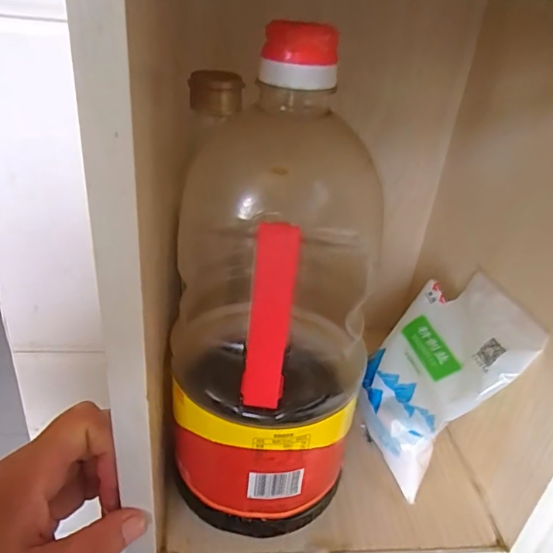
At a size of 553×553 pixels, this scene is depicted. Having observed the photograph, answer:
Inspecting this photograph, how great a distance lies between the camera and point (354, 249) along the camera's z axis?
23.4 cm

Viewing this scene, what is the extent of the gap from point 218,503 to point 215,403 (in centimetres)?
7.6

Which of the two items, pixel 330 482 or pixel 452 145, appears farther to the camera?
pixel 452 145

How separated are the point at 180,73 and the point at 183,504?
0.879ft

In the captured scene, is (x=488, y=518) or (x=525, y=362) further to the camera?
(x=488, y=518)

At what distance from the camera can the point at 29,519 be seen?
0.244m

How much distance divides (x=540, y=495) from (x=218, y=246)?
0.239 meters

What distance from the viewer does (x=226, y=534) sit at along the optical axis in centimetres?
31.2

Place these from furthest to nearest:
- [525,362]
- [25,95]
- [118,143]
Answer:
[25,95] > [525,362] > [118,143]

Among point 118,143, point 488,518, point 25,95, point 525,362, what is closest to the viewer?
point 118,143

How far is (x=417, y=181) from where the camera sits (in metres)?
0.436

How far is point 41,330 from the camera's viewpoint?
0.494 m

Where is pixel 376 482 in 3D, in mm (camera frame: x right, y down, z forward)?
(71, 148, 362)

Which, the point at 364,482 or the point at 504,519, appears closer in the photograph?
the point at 504,519

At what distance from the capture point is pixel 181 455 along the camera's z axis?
0.303m

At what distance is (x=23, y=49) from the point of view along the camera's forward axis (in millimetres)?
377

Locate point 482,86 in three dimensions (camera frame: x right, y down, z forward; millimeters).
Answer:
(153, -141, 377)

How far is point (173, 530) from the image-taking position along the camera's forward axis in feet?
1.021

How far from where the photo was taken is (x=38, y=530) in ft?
0.812

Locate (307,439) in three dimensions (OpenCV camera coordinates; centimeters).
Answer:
(1.6, 8.6, 26.8)

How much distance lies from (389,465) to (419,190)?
22.9 cm

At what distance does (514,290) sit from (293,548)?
8.40 inches

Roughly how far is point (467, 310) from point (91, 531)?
0.896ft
